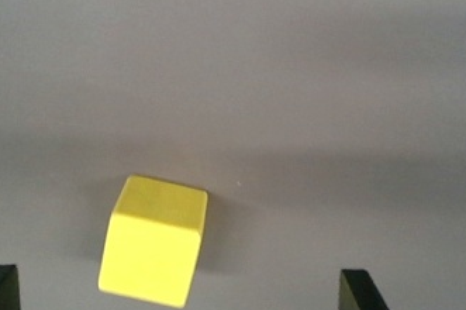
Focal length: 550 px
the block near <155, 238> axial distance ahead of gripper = 0.122 m
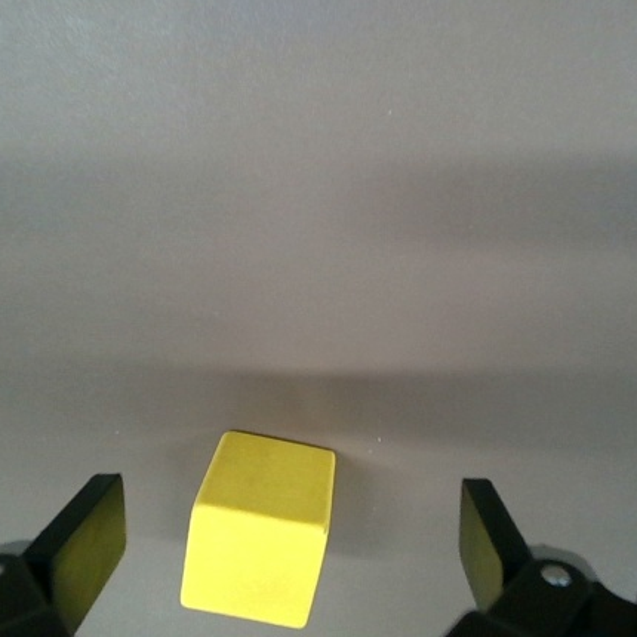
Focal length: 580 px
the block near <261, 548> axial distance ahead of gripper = 0.038 m
